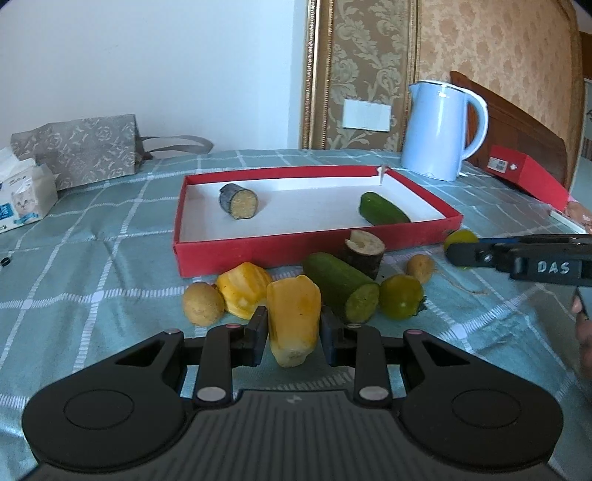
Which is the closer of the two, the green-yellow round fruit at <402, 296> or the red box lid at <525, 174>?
the green-yellow round fruit

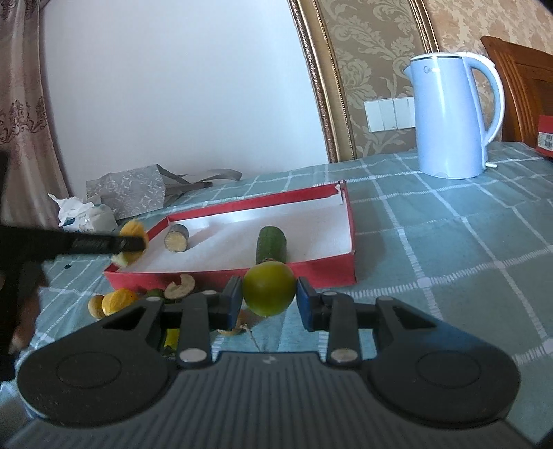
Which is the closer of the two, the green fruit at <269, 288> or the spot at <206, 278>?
the green fruit at <269, 288>

